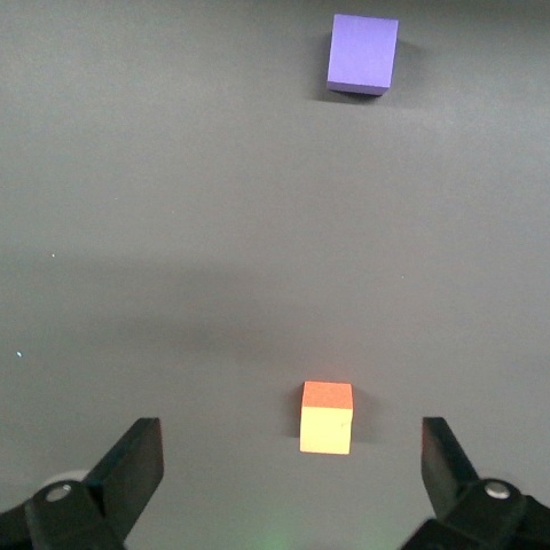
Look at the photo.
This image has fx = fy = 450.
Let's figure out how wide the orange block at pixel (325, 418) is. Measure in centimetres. Approx. 6 centimetres
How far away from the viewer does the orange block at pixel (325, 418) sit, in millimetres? Approx. 512 millimetres
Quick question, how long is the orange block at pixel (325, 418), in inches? Approx. 3 inches
